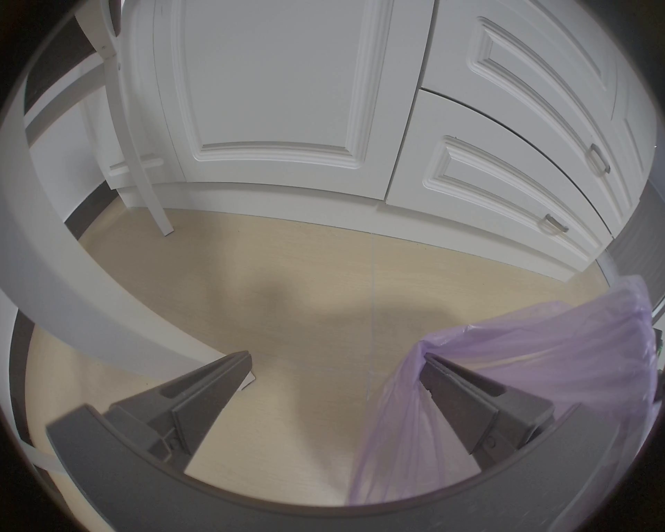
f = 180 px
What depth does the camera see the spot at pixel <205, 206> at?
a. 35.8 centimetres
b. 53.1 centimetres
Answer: a.
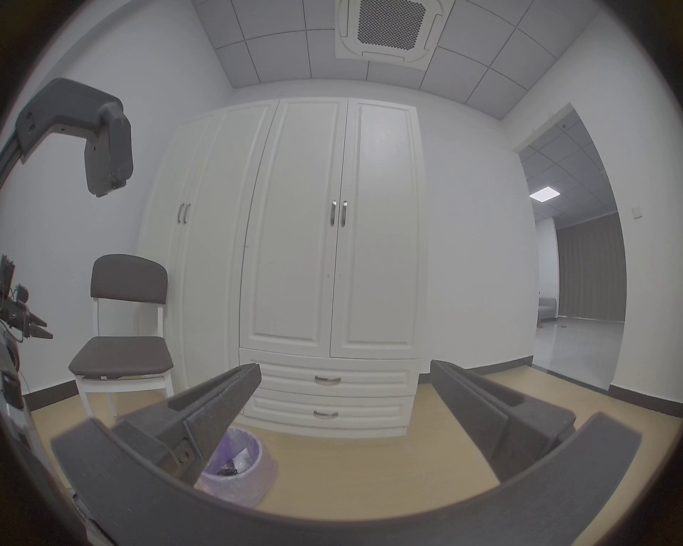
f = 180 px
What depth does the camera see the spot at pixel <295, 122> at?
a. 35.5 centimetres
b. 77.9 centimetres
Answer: b.
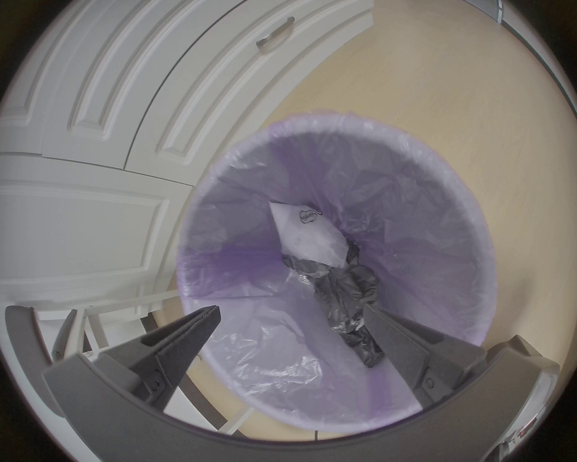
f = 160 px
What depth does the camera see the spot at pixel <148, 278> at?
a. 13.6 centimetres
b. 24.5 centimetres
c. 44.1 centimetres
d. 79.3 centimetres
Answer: c.
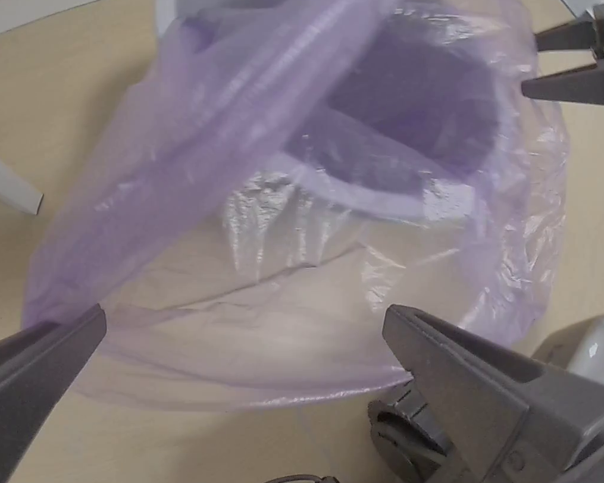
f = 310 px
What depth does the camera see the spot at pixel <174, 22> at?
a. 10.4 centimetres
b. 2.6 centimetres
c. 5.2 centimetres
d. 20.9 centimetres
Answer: a.
